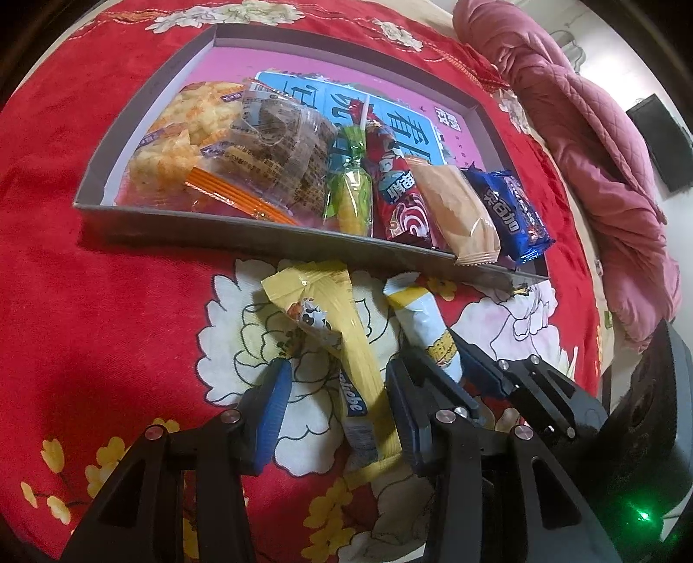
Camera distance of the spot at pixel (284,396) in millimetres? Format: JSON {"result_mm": 102}
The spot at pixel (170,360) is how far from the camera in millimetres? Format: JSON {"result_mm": 95}
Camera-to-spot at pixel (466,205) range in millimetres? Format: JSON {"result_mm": 129}
